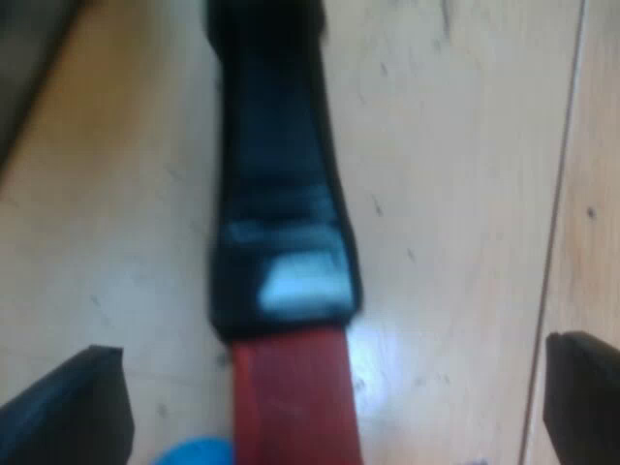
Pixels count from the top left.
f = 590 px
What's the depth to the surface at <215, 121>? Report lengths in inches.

Around 11.3 in.

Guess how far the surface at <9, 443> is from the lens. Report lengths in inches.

Estimated at 3.2 in.

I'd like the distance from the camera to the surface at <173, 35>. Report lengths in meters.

Its depth is about 0.304 m.

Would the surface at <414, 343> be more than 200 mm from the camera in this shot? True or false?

True

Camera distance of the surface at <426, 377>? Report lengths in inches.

About 9.9 in.

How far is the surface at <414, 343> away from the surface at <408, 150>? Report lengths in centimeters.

About 9.5 cm, straight-line.

